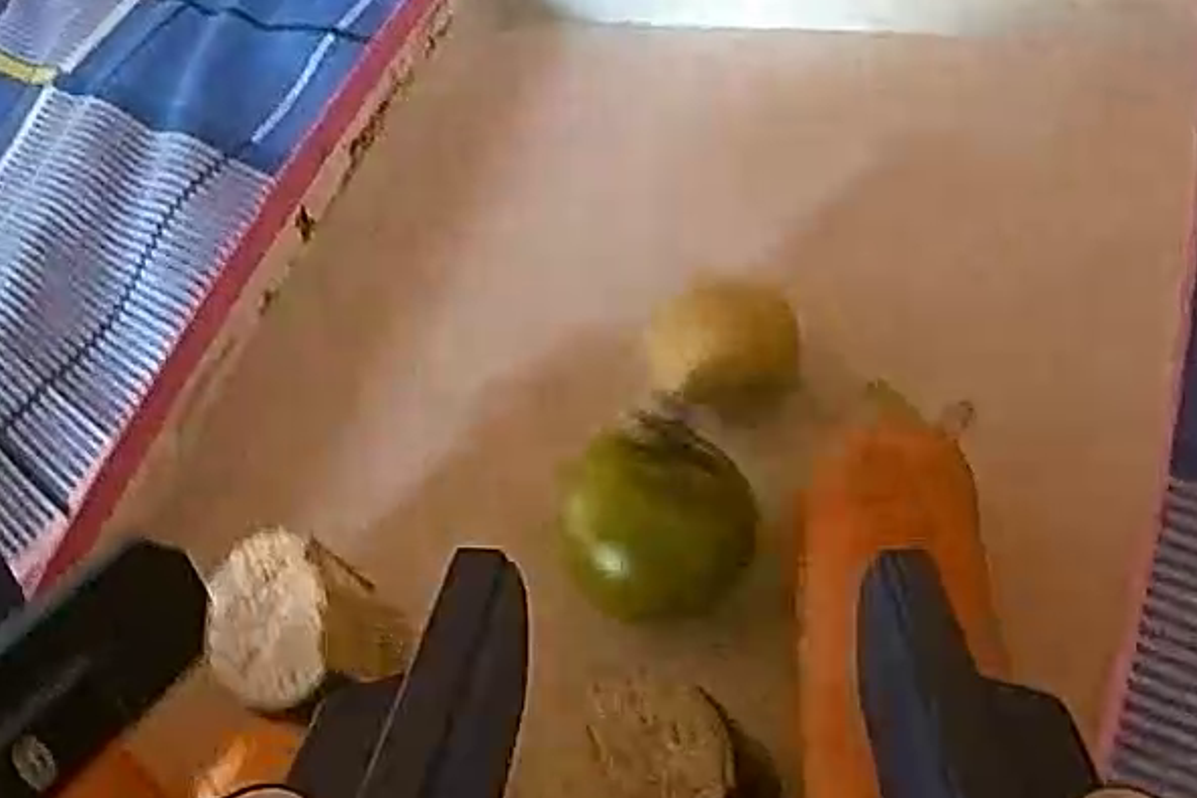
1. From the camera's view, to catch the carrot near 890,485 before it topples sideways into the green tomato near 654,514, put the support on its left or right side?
left
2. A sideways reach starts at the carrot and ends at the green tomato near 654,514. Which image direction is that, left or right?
left
